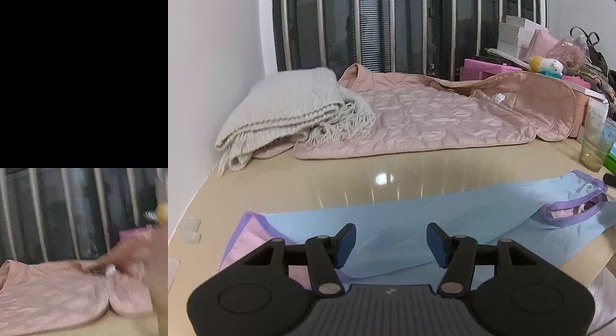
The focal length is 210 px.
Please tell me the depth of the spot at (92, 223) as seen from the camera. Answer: It's about 92.4 cm away.
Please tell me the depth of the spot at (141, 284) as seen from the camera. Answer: It's about 50.0 cm away.
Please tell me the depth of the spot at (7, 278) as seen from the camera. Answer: It's about 82.2 cm away.
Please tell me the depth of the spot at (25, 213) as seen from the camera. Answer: It's about 90.9 cm away.
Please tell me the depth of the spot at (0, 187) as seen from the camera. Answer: It's about 91.3 cm away.
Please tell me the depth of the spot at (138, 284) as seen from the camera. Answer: It's about 50.2 cm away.
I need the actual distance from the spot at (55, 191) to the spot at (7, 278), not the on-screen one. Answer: They're about 41.6 cm apart.
